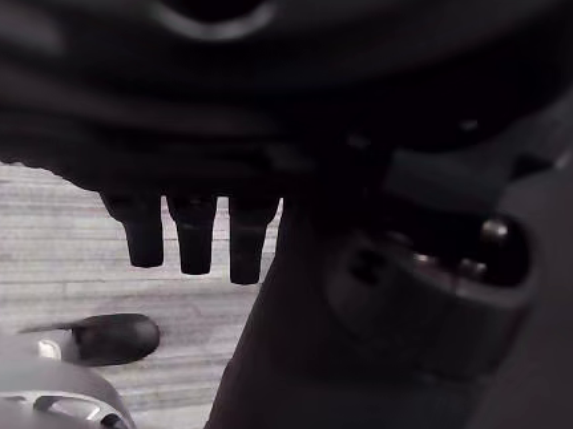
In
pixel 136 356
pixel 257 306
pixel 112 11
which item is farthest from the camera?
pixel 136 356

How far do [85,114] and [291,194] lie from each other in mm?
34

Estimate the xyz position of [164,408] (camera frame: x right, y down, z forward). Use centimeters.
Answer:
(-17.5, 27.7, 53.3)

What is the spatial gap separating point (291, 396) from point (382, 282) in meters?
0.027

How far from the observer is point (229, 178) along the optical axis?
0.227 feet

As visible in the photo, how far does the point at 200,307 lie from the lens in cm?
59.5

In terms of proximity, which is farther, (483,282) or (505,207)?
(505,207)

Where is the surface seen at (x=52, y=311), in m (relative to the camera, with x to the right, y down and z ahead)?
(-0.314, 0.129, 0.500)

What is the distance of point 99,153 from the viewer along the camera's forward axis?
64 millimetres

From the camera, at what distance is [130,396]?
1.704 ft

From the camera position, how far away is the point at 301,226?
0.066 meters

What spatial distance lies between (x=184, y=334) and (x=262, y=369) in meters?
0.550

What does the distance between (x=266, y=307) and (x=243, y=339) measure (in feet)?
0.041

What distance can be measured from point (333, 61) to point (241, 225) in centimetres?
7.6

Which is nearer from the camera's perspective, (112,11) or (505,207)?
(112,11)

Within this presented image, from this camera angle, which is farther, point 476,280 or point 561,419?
point 561,419

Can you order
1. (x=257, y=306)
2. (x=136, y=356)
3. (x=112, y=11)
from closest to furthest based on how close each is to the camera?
(x=112, y=11), (x=257, y=306), (x=136, y=356)

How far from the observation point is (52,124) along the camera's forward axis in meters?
0.058

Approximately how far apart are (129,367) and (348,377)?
56.1 cm

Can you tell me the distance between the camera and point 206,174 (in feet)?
0.226

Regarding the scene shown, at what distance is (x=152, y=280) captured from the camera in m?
0.570

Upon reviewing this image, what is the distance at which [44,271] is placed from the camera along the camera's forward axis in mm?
512

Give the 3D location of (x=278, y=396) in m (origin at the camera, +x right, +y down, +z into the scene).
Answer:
(-0.001, 0.031, 0.067)
